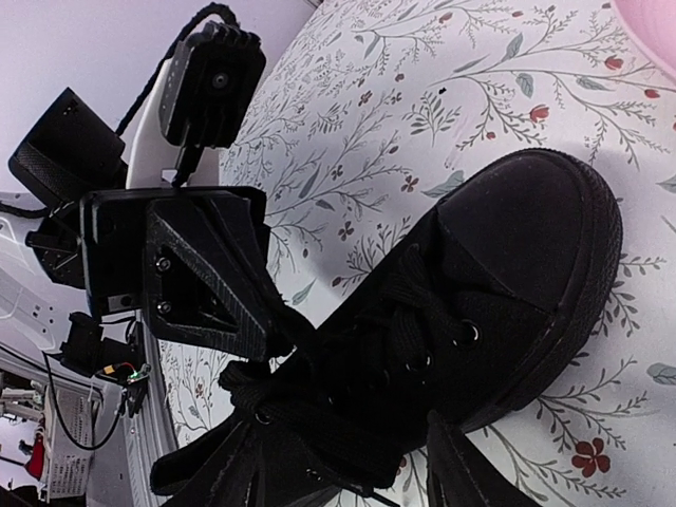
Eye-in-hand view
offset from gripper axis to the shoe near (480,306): right: 4cm, then up: 3cm
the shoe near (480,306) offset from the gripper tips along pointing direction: 2cm
